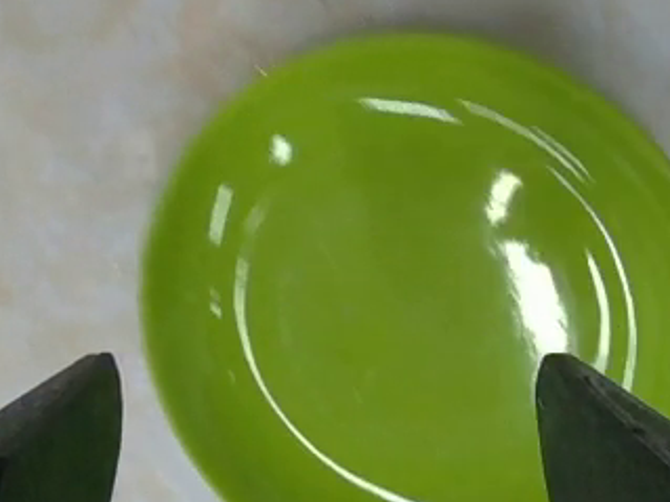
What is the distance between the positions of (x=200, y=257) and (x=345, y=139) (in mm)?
52

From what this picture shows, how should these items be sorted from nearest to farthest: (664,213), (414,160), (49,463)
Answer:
(49,463) < (664,213) < (414,160)

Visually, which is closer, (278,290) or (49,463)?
(49,463)

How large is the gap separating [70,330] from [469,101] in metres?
0.146

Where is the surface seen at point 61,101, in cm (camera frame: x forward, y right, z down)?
(26.2, -7.8, -4.3)

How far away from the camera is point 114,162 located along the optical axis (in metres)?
0.262

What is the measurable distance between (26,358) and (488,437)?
0.486 ft

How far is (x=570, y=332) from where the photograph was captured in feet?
0.744

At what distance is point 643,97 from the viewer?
0.212m

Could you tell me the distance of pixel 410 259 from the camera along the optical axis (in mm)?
236

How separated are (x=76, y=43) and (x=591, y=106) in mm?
143

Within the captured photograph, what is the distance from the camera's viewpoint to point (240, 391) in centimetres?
25.8

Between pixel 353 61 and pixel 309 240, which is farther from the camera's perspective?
pixel 309 240

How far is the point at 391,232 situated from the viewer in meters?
0.235

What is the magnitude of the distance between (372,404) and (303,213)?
56 millimetres

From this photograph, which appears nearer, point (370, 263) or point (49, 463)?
point (49, 463)

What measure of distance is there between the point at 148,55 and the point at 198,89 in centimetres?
1.7

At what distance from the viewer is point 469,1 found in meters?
0.219

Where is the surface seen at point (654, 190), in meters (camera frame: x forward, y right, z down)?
(0.202, 0.072, -0.014)

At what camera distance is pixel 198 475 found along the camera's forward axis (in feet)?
0.926

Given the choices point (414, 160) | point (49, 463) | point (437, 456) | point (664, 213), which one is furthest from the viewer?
point (437, 456)

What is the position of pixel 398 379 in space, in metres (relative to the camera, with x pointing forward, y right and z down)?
(0.246, 0.017, 0.035)

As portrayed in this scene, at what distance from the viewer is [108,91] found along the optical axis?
257 millimetres
